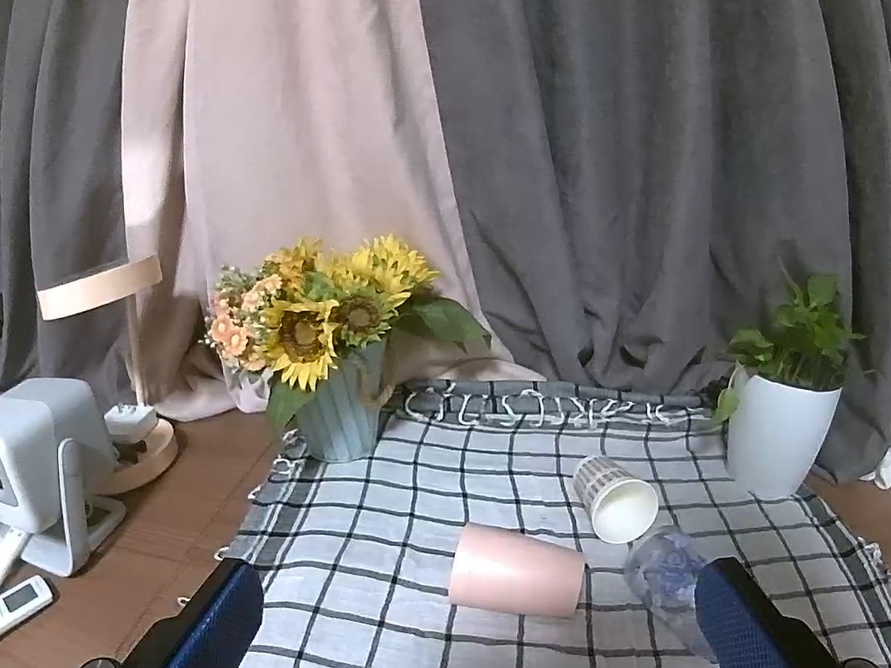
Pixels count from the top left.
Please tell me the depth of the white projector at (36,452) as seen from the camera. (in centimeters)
38.3 cm
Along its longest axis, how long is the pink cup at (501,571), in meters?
0.106 m
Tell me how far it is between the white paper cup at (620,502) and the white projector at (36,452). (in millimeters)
597 mm
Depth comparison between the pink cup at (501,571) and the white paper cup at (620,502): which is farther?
the white paper cup
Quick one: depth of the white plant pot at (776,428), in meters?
0.535 m
